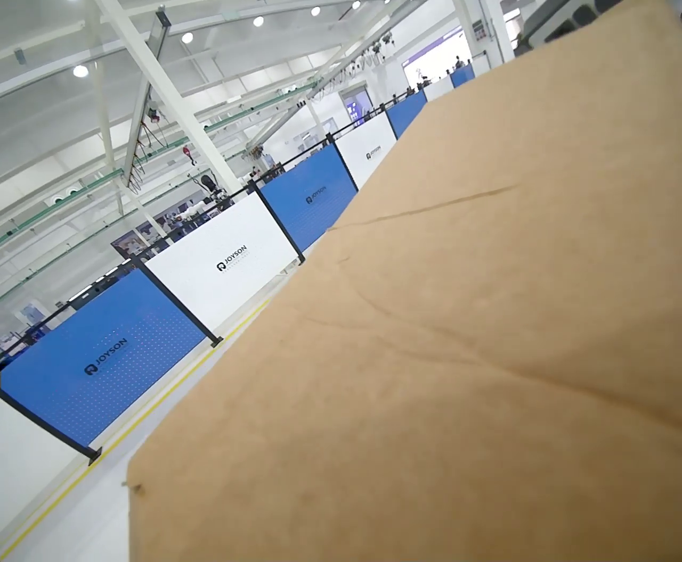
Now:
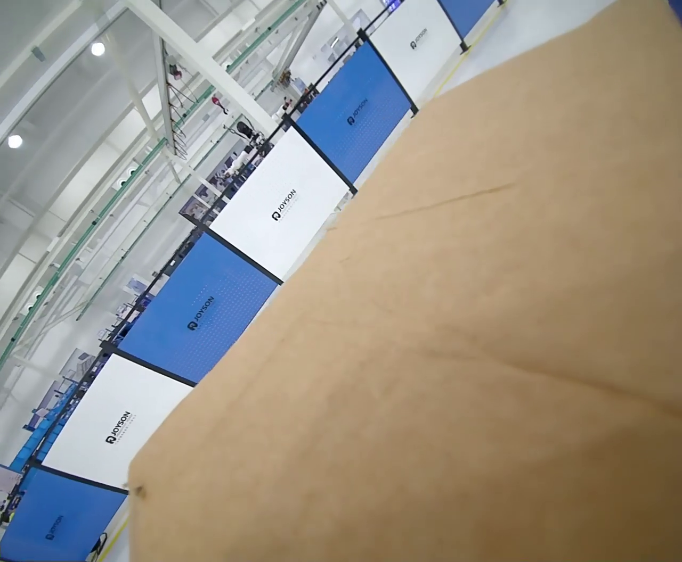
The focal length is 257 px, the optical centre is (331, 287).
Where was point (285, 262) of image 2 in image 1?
[219, 315]
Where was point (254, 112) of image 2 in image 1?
[222, 170]
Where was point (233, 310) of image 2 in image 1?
[146, 359]
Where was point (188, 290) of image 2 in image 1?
[97, 328]
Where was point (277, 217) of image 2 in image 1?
[222, 268]
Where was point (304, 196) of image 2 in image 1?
[253, 254]
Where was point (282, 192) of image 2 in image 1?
[232, 246]
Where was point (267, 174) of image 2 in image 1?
[220, 226]
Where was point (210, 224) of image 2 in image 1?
[145, 262]
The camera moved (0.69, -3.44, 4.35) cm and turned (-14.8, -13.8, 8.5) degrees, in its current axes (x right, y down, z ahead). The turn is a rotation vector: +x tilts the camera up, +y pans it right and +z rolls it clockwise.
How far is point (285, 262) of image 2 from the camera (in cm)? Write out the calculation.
Match in image 1: (219, 315)
Lens distortion: small
With the camera's turn undone = (219, 315) rotated by (14.8, 13.8, -8.5) degrees = (287, 259)
Disparity in y = 259 − 262 = -3 px, too small to triangulate
Depth by eye ≈ 289.8 cm
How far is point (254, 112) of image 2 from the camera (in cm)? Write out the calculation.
Match in image 1: (222, 170)
Lens distortion: small
With the camera's turn undone = (222, 170) rotated by (14.8, 13.8, -8.5) degrees = (257, 107)
Disparity in y = 107 − 112 = -5 px, too small to triangulate
Depth by eye ≈ 262.5 cm
